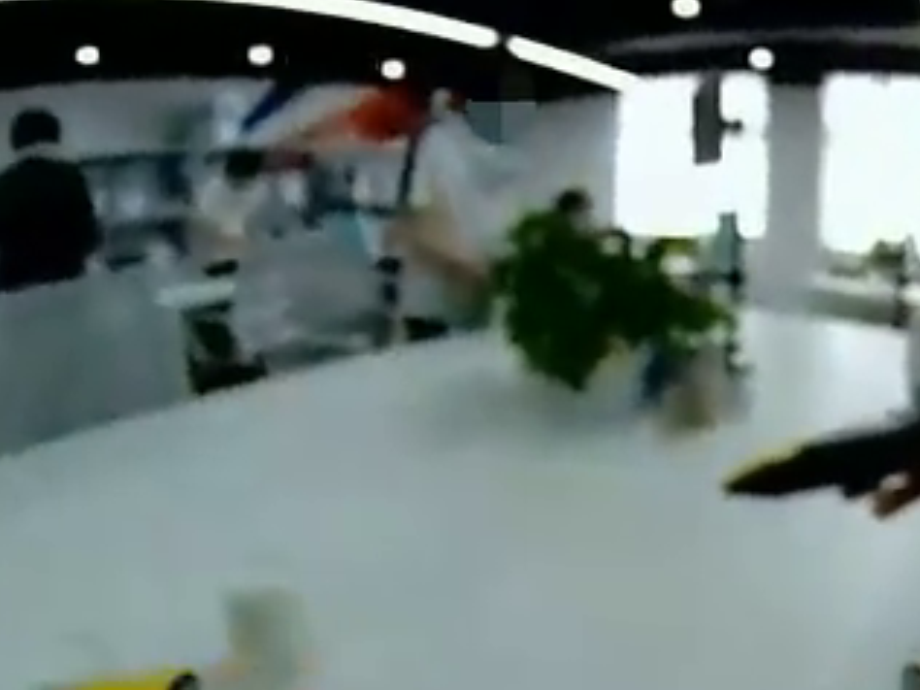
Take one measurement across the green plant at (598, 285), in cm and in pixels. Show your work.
Real size ≈ 27.8 cm
Edge pixels: (504, 319), (682, 255)
Size in the image = √((682 − 504)² + (319 − 255)²) = 189 px
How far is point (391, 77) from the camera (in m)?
5.18
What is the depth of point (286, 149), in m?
4.61
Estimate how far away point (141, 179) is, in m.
3.79
